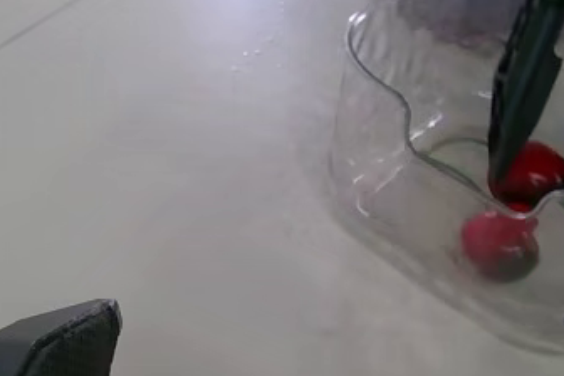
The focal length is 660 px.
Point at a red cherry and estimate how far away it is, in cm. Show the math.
Pixel: (497, 242)
Edge pixels: (499, 214), (499, 281)
Apparent size = 281 - 214 = 67 px
Real size ≈ 2.7 cm
Distance = focal length × real size / apparent size = 660 × 2.7 / 67 = 26.6 cm
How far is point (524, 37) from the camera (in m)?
0.243
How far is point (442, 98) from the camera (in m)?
0.345
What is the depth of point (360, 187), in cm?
29.7
